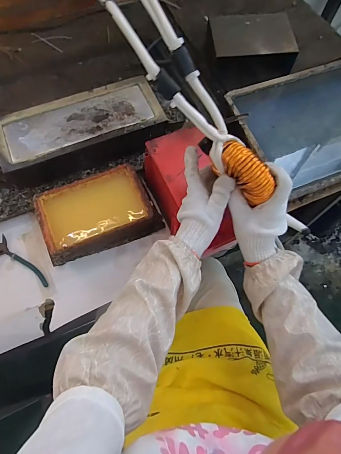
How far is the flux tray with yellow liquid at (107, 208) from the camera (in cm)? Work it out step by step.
Edge pixels: (42, 234), (148, 196)
Actual size ~ 22.3 cm
Apparent size = sqrt((148 - 42)**2 + (234 - 196)**2) = 113 px
Focal length ~ 300 px
Depth = focal length * actual size / apparent size = 300 * 22.3 / 113 = 59.2 cm
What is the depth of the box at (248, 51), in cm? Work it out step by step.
Edge pixels: (213, 50), (298, 50)
Actual size ~ 22.1 cm
Apparent size = 298 - 213 = 85 px
Depth = focal length * actual size / apparent size = 300 * 22.1 / 85 = 78.0 cm
